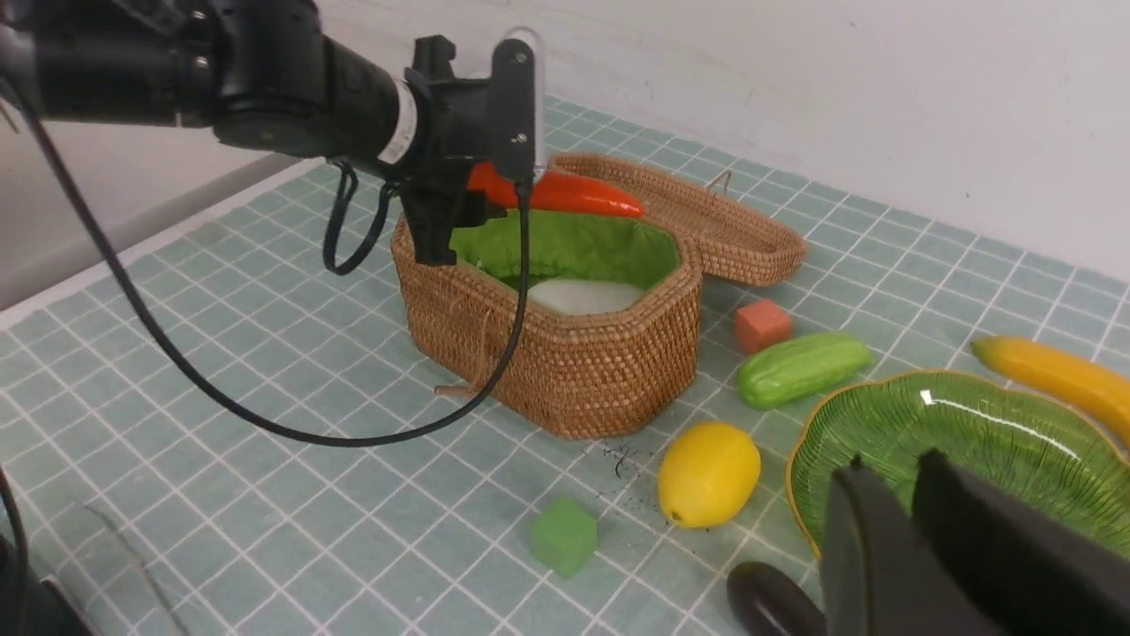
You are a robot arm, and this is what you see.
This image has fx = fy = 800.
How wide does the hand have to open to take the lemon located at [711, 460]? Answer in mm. roughly 66 millimeters
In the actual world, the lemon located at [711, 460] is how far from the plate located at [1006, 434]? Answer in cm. roughly 24 centimeters
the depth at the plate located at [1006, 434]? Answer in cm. roughly 62 centimeters
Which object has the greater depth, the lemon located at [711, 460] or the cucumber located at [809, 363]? the cucumber
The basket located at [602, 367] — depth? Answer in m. roughly 0.60 meters
